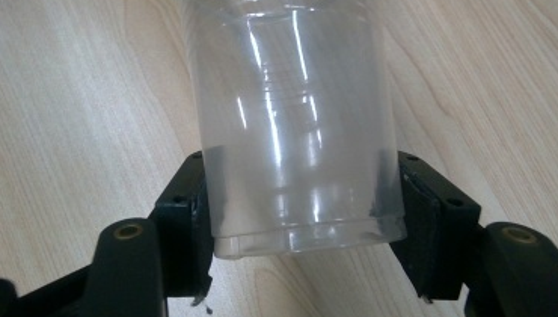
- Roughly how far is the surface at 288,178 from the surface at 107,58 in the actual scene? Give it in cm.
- 15.3 centimetres.
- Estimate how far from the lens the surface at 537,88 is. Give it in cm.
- 18.9 centimetres.
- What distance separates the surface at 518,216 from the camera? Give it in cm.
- 17.9 centimetres.
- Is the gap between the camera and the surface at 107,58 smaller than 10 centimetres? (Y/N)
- N.
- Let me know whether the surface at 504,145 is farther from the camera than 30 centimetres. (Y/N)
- N.
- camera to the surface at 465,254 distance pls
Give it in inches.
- 2.9 inches.
